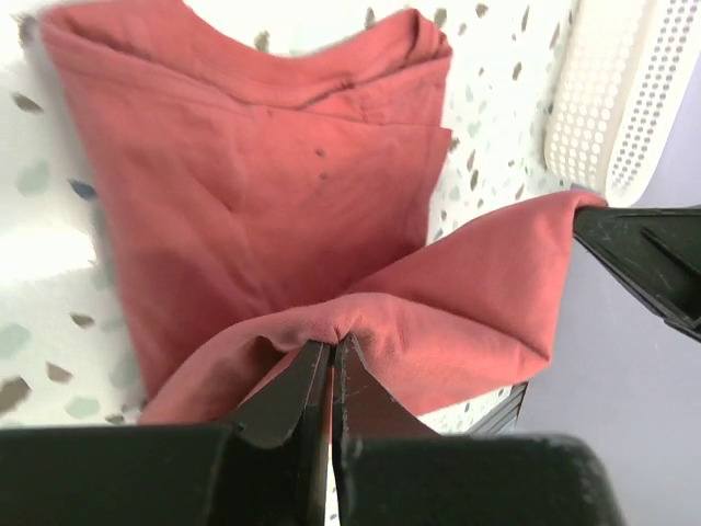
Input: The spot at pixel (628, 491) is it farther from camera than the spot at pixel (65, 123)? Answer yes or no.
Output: yes
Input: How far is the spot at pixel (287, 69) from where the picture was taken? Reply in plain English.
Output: The spot at pixel (287, 69) has a depth from the camera of 9.1 in.
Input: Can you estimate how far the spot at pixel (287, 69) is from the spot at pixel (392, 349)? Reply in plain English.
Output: The actual distance between the spot at pixel (392, 349) and the spot at pixel (287, 69) is close to 6.5 in.
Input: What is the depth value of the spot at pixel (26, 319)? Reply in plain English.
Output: The photo places the spot at pixel (26, 319) at a depth of 7.3 in.
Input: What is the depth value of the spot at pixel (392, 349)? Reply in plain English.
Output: The spot at pixel (392, 349) lies at roughly 6.0 in from the camera.
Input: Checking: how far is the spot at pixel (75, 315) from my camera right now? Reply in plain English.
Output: The spot at pixel (75, 315) sits 7.9 in from the camera.
